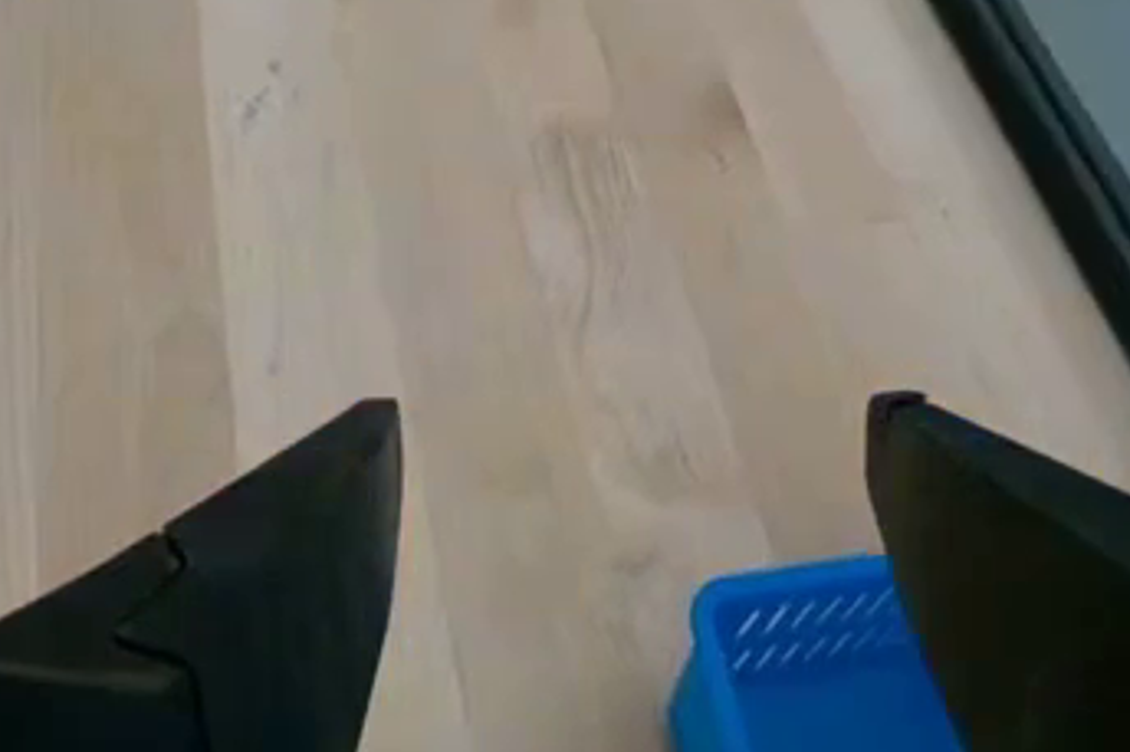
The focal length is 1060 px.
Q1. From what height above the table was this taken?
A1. 26.5 cm

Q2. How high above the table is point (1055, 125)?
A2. 1.6 cm

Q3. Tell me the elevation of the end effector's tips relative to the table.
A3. 16.9 cm

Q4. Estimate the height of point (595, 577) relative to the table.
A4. 0.0 cm

